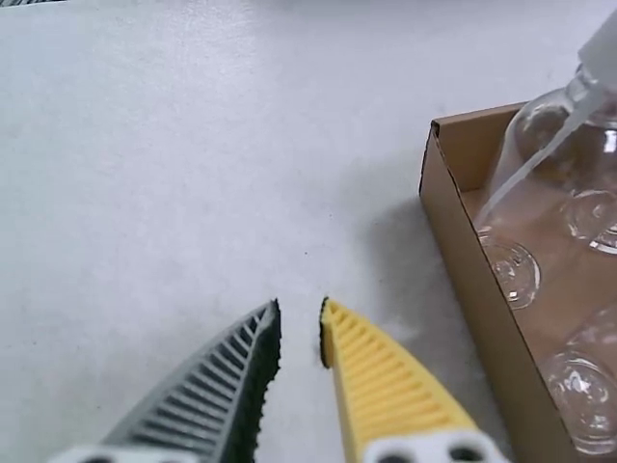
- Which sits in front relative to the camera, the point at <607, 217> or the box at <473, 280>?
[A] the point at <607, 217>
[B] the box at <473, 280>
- B
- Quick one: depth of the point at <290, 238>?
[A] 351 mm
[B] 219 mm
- B
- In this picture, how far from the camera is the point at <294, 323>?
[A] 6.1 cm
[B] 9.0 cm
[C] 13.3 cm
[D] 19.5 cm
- D
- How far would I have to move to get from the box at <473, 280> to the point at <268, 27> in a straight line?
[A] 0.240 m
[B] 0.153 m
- A
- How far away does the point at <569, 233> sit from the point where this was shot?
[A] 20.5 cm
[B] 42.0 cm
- A
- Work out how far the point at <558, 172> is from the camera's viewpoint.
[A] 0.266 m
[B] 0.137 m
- B
